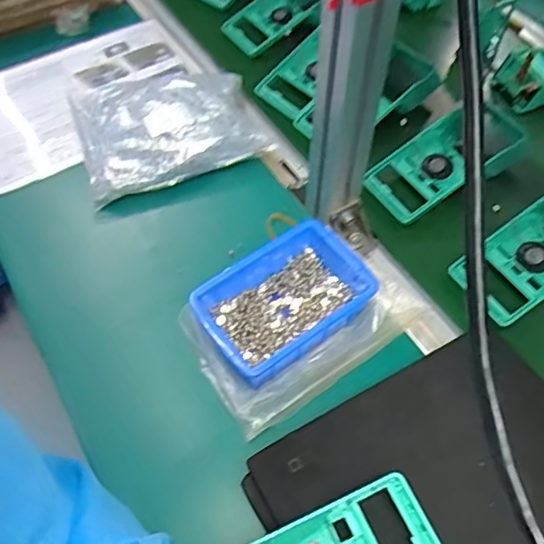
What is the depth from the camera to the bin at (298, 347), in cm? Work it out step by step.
Edges: (216, 346), (352, 250)
Physical size across the line of sight ~ 15.4 cm
Apparent size = sqrt((352 - 216)**2 + (346 - 250)**2) = 166 px
Focal length ~ 540 px
Distance = focal length * physical size / apparent size = 540 * 15.4 / 166 = 50.1 cm
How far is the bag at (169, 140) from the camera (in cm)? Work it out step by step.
Edges: (90, 181), (271, 136)
Physical size across the line of sight ~ 22.1 cm
Apparent size = sqrt((271 - 90)**2 + (181 - 136)**2) = 187 px
Distance = focal length * physical size / apparent size = 540 * 22.1 / 187 = 63.8 cm
